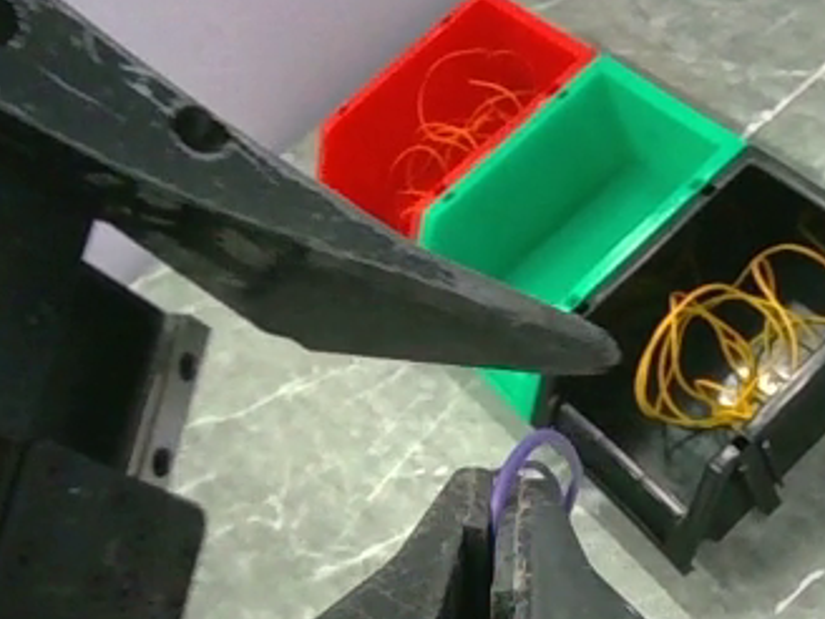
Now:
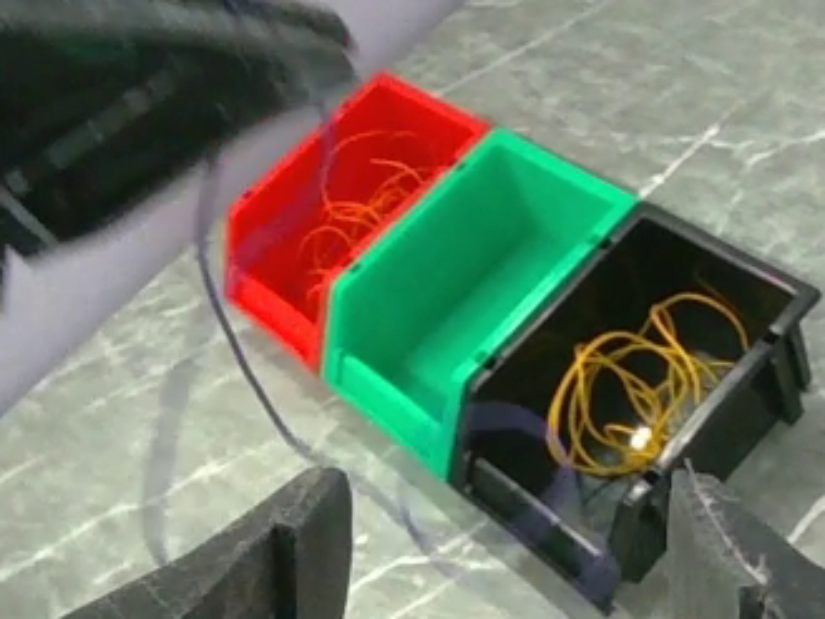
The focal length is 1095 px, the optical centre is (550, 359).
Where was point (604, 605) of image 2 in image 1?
[683, 563]
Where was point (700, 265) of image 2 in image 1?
[806, 216]
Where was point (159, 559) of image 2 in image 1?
[242, 474]
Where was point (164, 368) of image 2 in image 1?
hidden
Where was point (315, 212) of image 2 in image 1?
[410, 131]
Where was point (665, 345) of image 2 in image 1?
[761, 298]
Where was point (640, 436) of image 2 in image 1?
[730, 393]
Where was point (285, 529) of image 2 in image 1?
on the gripper
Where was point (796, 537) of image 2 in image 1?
out of view
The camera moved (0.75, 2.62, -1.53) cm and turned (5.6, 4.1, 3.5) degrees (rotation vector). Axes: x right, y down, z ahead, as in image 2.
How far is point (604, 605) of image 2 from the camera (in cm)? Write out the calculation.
Same point in image 1: (683, 563)
Lens distortion: small
Without the rotation = (683, 563) rotated by (-5.6, -4.1, -3.5) degrees = (622, 668)
Parallax in y = 668 − 605 = 63 px
Pixels from centre = 668 − 359 = 309 px
Depth = (focal length × move down − pixels from centre × move ahead) / parallax = (1095 × 2.62 − 309 × (-1.53)) / 63 = (2868.9 − (-472.77)) / 63 = 3341.67 / 63 = 53.0 cm
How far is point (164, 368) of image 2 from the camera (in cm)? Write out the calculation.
Same point in image 1: hidden, so can't triangulate
Estimated depth ≈ 75.4 cm
